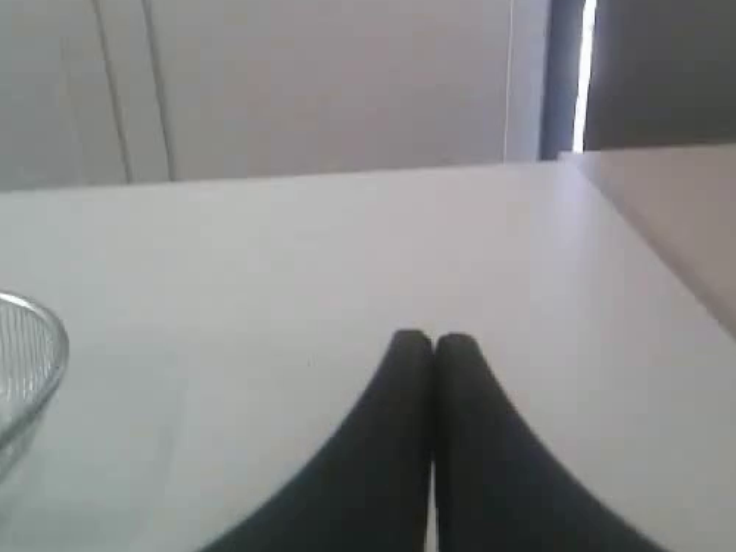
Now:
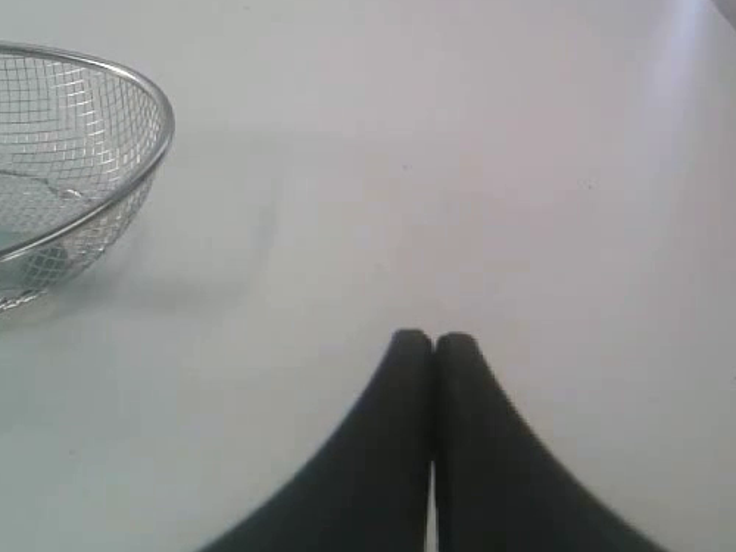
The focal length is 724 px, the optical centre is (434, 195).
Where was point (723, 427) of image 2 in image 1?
out of view
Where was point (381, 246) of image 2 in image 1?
[286, 455]
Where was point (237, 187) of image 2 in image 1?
[136, 405]
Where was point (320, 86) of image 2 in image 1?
[224, 286]
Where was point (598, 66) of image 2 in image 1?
[491, 245]
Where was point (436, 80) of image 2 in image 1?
[339, 270]
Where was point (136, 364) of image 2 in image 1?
out of view
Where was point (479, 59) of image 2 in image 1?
[380, 246]
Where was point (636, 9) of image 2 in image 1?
[522, 187]
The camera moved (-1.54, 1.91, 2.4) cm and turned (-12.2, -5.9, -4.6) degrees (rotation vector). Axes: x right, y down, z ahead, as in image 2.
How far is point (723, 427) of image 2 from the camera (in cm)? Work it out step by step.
Match in image 1: out of view, so can't triangulate
Depth by eye ~ 28.3 cm
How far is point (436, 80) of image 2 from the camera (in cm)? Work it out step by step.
Match in image 1: (339, 270)
Lens distortion: small
Without the rotation = (339, 270) rotated by (12.2, 5.9, 4.6) degrees = (415, 110)
Parallax in y = 110 - 80 = 30 px
Pixels from centre = 110 - 195 = -85 px
Depth = (focal length * move down - pixels from centre * move ahead) / parallax = (724 * 1.91 - (-85) * 2.4) / 30 = (1382.84 - (-204)) / 30 = 1586.84 / 30 = 52.9 cm
